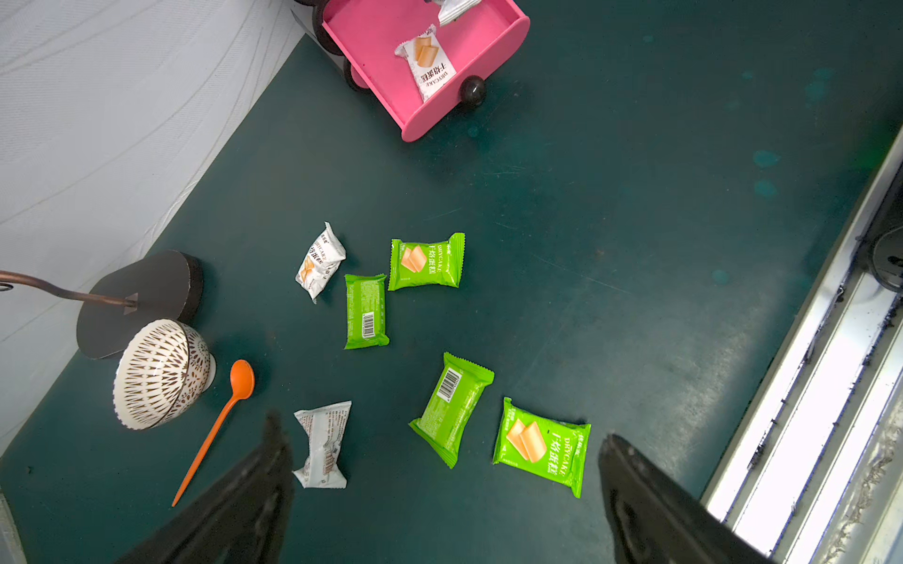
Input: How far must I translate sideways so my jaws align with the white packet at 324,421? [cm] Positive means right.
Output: -12.0
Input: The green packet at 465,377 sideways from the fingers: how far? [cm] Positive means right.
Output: +1.8
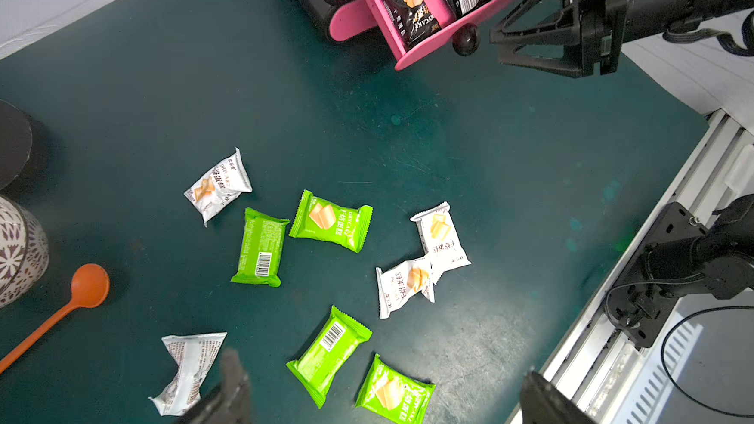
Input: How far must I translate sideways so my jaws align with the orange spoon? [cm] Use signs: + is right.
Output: -30.3
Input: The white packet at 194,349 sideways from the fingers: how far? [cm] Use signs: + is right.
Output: -18.8
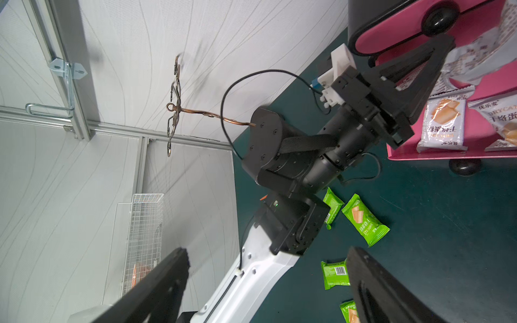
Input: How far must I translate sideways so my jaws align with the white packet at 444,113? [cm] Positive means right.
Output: +24.9
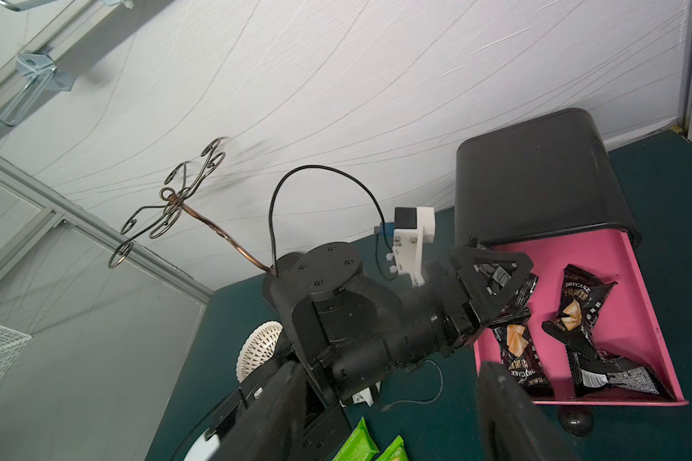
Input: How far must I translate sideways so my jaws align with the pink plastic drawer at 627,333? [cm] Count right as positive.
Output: +24.6
